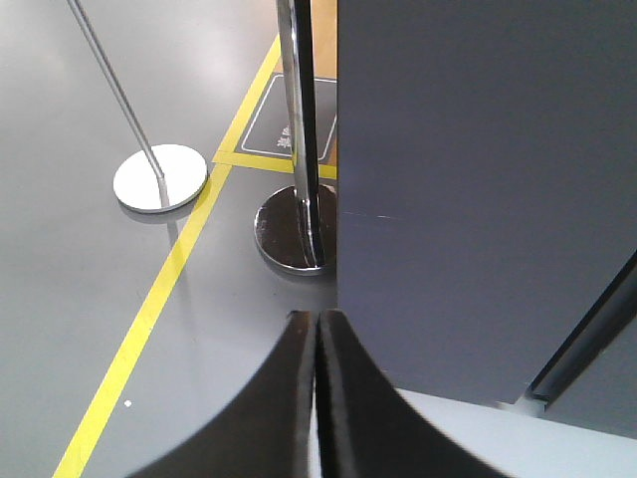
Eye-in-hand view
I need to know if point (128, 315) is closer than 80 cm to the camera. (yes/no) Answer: No
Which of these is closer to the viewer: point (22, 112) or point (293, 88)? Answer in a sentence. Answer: It's point (293, 88).
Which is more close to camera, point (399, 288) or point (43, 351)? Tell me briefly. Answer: Closer: point (399, 288)
